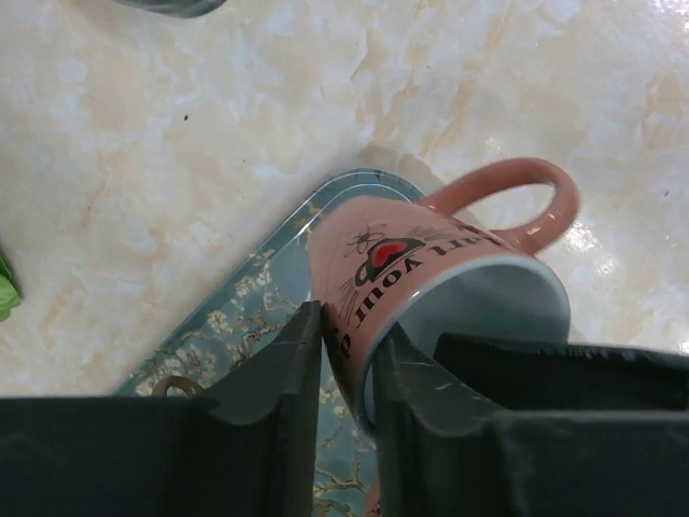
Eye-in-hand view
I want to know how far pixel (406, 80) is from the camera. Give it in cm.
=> 25.9
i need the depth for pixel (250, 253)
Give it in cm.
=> 31.4
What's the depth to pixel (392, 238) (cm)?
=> 13.5
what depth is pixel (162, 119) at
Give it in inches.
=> 11.7
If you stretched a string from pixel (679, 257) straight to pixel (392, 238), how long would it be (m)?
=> 0.218
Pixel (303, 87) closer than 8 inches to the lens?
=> No
